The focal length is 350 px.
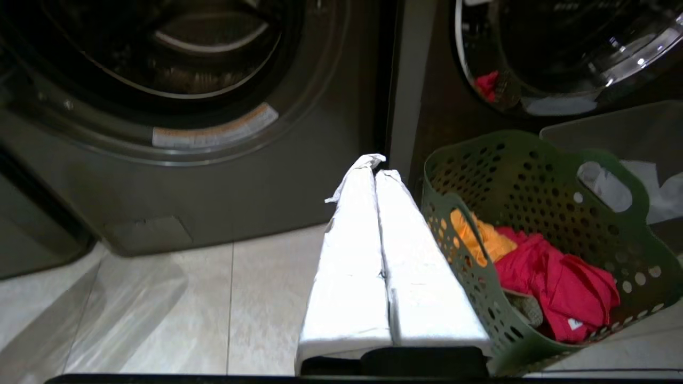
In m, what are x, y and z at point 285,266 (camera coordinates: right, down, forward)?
(-0.135, 0.174, 0.841)

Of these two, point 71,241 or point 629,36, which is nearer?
point 629,36

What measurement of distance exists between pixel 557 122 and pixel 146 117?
2.668 ft

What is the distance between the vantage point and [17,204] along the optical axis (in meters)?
0.699

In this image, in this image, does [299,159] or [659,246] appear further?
[299,159]

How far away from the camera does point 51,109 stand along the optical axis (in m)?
0.570

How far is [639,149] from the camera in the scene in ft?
2.702

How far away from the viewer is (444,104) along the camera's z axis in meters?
0.670

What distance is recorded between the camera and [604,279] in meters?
0.561

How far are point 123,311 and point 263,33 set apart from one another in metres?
0.670

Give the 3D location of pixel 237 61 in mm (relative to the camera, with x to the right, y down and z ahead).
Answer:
(-179, -227, 597)

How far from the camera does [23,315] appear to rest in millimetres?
772

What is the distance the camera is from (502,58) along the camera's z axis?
23.44 inches

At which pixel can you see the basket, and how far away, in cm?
(533,176), 70.2 cm

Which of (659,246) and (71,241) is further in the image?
(71,241)

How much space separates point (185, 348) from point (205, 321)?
2.44 inches

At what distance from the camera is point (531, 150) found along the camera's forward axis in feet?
2.260

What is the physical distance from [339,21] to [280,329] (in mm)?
608
